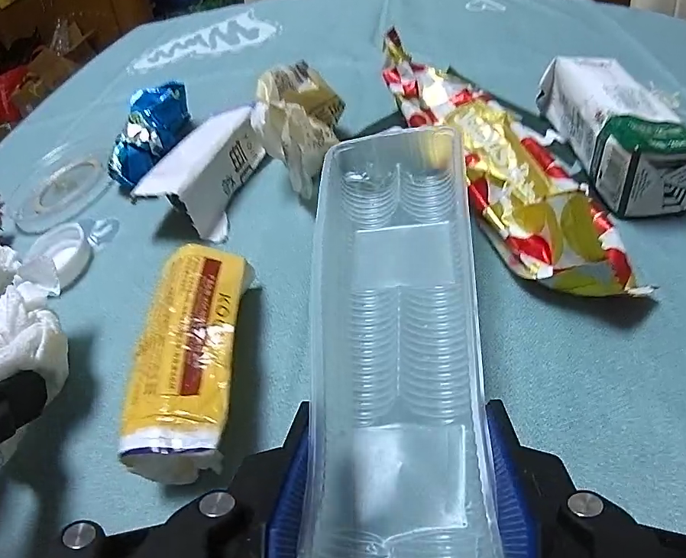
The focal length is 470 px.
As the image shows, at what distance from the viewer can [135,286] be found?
0.656 ft

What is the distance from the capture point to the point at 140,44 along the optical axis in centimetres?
49.1

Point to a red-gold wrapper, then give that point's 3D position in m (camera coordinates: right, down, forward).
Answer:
(517, 182), at (0.074, -0.042, 0.190)

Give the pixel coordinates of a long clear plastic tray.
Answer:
(399,289)

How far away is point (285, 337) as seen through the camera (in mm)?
170

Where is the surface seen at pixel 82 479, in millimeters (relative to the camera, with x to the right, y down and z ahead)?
(-96, 69, 139)

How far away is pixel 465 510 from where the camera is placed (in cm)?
10.7

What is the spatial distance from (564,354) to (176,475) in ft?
0.438

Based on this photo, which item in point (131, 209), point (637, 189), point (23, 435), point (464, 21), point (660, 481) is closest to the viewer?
point (660, 481)

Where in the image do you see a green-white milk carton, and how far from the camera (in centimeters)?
[632,144], 16.4 centimeters

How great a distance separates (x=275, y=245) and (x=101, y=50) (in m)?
2.399

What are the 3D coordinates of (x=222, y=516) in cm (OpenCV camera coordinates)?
(-2.2, 4.0, 7.2)

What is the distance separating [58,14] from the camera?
5.859ft

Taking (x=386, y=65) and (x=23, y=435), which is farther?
(x=386, y=65)

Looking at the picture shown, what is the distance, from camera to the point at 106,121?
1.111ft

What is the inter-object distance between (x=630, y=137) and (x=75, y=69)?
2.403 m

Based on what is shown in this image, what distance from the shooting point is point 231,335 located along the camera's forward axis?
0.474 ft

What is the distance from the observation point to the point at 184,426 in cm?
12.2

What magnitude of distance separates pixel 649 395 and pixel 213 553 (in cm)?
14.1

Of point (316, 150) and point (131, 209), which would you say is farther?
point (131, 209)
